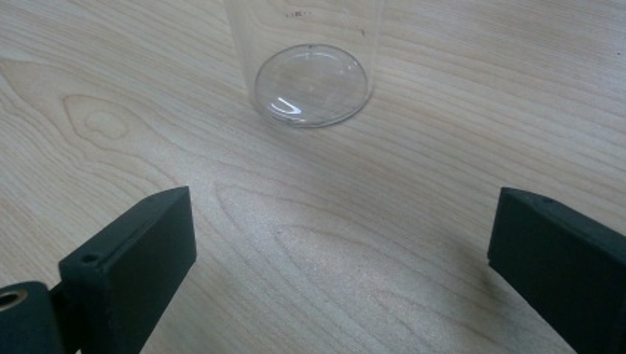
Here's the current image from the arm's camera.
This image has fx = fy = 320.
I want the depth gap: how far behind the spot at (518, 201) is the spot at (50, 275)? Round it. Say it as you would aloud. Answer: three centimetres
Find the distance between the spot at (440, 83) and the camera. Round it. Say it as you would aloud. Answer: fifteen centimetres
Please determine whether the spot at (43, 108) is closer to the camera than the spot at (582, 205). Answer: no
